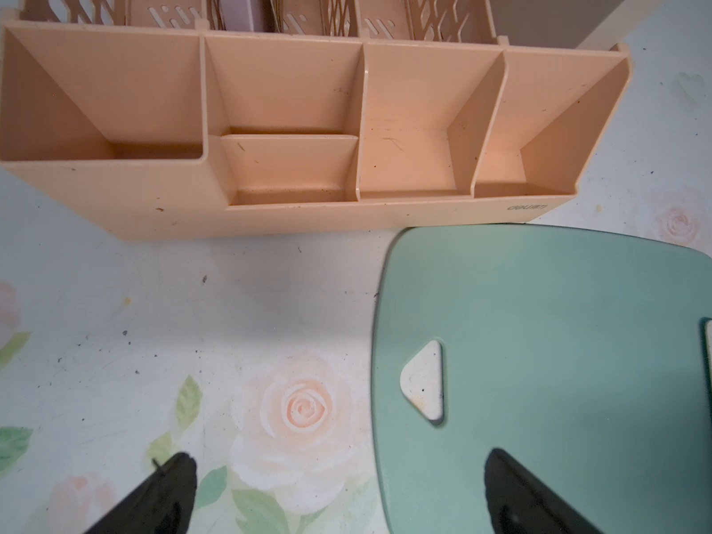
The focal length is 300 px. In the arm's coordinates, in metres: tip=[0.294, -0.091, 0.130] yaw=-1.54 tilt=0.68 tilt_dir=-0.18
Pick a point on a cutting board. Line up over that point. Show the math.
Cutting board: pixel (563, 316)
Spot straight below the gripper: (314, 387)
Error right in the picture ≈ 0.208 m
Error up in the picture ≈ 0.047 m
Picture right, in the arm's axes = (cos(yaw), sin(yaw)) = (cos(-1.54), sin(-1.54)) = (0.031, -1.000)
Picture up, in the arm's axes = (-sin(yaw), cos(yaw)) = (1.000, 0.031)
Move = error right * picture right + error up * picture up = 0.208 * (0.031, -1.000) + 0.047 * (1.000, 0.031) = (0.053, -0.207) m
Target = tip + move = (0.294, -0.091) + (0.053, -0.207) = (0.347, -0.298) m
Length of the move = sqrt(0.053^2 + (-0.207)^2) = 0.214 m
Lined up before moving (within 0.02 m)? 0.214 >= 0.02, so no
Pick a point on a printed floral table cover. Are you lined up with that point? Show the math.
Printed floral table cover: pixel (106, 353)
Spot straight below the gripper: (314, 387)
Error right in the picture ≈ -0.136 m
Error up in the picture ≈ 0.024 m
Picture right, in the arm's axes = (cos(yaw), sin(yaw)) = (cos(-1.54), sin(-1.54)) = (0.031, -1.000)
Picture up, in the arm's axes = (-sin(yaw), cos(yaw)) = (1.000, 0.031)
Move = error right * picture right + error up * picture up = -0.136 * (0.031, -1.000) + 0.024 * (1.000, 0.031) = (0.020, 0.137) m
Target = tip + move = (0.294, -0.091) + (0.020, 0.137) = (0.314, 0.046) m
Length of the move = sqrt(0.020^2 + 0.137^2) = 0.138 m
Lined up (within 0.02 m)? 0.138 >= 0.02, so no
